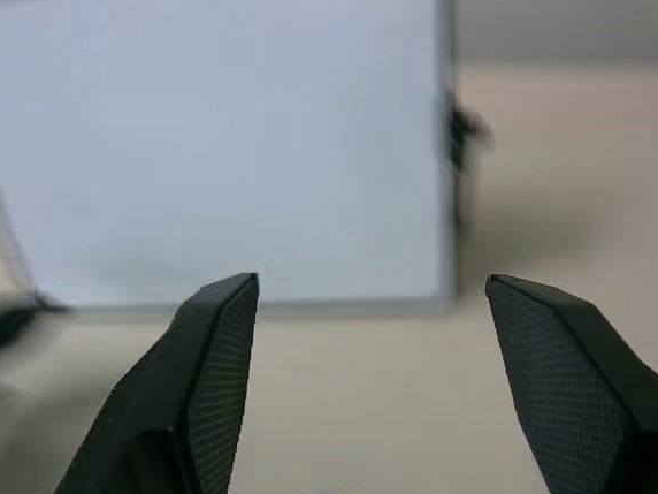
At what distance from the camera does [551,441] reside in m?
0.073

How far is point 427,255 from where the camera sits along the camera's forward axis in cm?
24.5

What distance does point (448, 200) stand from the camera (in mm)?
235

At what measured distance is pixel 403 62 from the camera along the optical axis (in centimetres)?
20.6

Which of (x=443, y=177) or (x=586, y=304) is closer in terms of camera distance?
(x=586, y=304)

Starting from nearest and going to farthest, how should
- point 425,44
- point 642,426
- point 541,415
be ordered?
point 642,426 < point 541,415 < point 425,44

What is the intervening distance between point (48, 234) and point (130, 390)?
0.792 ft

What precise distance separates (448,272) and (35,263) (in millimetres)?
244

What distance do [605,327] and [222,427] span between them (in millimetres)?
62

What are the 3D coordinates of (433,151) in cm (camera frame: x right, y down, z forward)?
(5.1, -4.7, 22.3)

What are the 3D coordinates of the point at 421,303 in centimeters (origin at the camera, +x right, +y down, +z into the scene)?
(5.0, 3.1, 24.8)

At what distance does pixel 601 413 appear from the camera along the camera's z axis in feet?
0.207

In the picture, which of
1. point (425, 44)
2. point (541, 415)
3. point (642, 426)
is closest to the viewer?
point (642, 426)

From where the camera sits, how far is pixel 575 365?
0.068 m

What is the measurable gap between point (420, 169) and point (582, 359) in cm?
17.0

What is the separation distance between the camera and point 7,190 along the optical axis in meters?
0.252

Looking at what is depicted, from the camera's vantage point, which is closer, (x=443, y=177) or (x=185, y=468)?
(x=185, y=468)

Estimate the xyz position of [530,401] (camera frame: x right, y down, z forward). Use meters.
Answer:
(0.036, 0.027, 0.081)

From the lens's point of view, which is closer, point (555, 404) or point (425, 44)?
point (555, 404)

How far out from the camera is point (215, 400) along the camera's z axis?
0.069 m

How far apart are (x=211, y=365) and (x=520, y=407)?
0.058 m

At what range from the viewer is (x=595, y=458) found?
0.211ft

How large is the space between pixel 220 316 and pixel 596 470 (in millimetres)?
59
